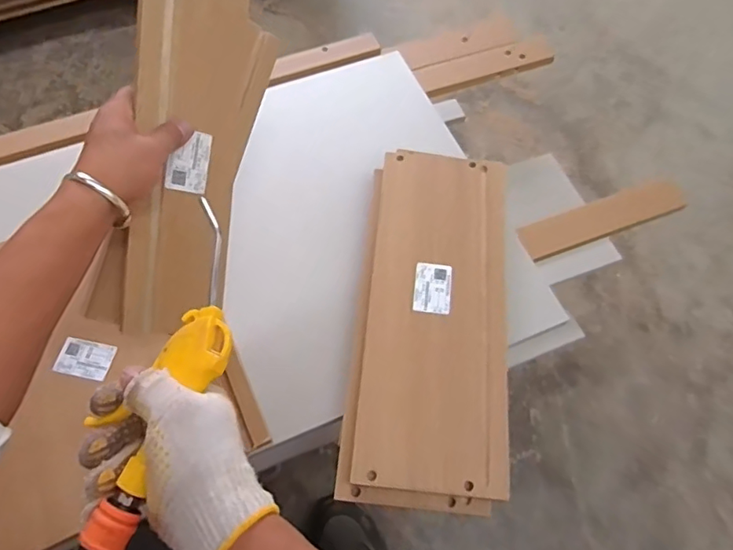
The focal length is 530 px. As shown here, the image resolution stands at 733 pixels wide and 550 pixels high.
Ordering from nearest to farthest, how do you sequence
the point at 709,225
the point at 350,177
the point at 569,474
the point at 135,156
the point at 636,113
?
the point at 135,156
the point at 350,177
the point at 569,474
the point at 709,225
the point at 636,113

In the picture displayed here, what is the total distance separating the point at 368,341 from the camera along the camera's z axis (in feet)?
1.832

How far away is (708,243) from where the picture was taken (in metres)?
1.039

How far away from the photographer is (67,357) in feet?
1.892

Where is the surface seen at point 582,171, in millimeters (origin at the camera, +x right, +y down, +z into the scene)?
(456, -218, 1111)

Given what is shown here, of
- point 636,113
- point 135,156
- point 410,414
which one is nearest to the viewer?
point 135,156

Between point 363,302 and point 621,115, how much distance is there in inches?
35.63

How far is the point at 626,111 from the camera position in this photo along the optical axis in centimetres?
117.6

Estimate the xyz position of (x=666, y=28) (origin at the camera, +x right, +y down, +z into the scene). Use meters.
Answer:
(0.744, -0.610, 1.305)

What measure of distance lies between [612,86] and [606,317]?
57.5 centimetres

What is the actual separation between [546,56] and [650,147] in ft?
1.402

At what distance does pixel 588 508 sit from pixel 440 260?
1.687 feet

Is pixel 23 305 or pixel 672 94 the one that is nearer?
pixel 23 305

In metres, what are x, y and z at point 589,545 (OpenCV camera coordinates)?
(0.340, 0.413, 0.803)

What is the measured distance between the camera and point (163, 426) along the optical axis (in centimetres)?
32.0

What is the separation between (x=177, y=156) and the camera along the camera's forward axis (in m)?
0.515

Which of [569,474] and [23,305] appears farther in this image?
[569,474]

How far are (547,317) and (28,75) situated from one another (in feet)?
4.125

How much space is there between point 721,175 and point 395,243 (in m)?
0.895

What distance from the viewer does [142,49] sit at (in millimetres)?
481

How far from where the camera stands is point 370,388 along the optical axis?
0.536 metres

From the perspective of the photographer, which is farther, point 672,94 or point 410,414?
point 672,94

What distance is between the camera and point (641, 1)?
4.409 ft
